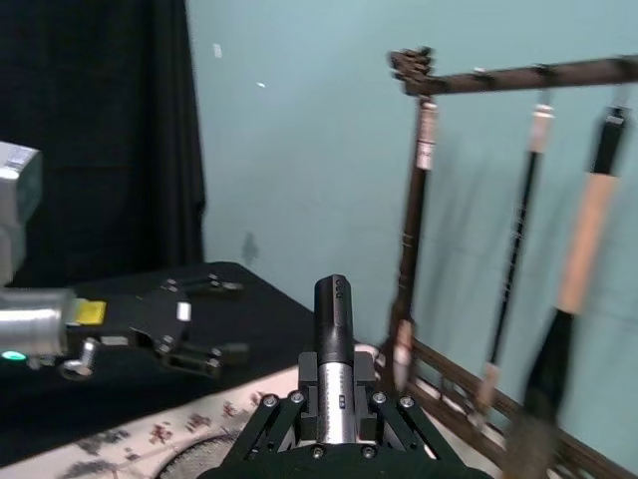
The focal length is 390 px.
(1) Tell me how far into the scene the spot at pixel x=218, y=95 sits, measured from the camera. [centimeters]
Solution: Around 86.1 centimeters.
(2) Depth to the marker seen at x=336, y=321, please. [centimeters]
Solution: Its depth is about 16.2 centimeters.
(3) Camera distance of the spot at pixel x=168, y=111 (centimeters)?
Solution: The depth is 88.8 centimeters.
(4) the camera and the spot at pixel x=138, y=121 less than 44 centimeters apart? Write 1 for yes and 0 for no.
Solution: 0
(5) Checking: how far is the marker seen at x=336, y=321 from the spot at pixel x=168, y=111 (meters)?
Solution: Around 0.866 meters, point to point.
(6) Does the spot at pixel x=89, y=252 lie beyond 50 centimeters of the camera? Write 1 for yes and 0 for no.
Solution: 1
